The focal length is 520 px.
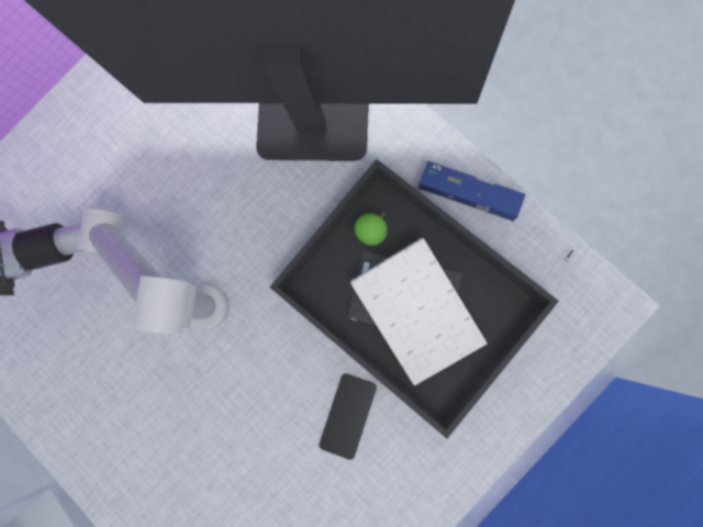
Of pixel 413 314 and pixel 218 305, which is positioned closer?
pixel 413 314

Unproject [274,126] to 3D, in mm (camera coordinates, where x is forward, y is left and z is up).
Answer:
(1026, 152, 269)

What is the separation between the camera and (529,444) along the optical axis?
0.93 m

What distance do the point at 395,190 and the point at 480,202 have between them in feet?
0.53

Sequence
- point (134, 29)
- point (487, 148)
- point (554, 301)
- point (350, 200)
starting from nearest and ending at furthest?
point (134, 29), point (554, 301), point (350, 200), point (487, 148)

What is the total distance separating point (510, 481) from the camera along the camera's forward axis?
1.67 m

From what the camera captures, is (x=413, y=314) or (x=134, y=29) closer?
(x=134, y=29)

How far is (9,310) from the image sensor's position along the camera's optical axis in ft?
3.42

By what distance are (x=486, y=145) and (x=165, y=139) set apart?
3.719 ft

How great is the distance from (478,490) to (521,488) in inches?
31.64

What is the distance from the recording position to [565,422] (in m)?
1.67

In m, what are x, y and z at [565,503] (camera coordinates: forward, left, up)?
(1.335, -0.547, -0.615)

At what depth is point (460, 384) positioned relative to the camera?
0.95 meters

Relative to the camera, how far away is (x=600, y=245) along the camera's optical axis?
5.664 feet

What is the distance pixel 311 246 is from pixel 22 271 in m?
0.50

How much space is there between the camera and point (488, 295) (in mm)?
960

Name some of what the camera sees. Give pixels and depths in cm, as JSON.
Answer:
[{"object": "phone", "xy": [347, 416], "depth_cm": 95.3}, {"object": "book", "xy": [417, 312], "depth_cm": 91.1}, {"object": "box", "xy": [471, 191], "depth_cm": 94.6}, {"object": "monitor", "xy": [294, 59], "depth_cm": 74.9}]

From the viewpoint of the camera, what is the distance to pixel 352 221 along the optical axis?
99.8cm
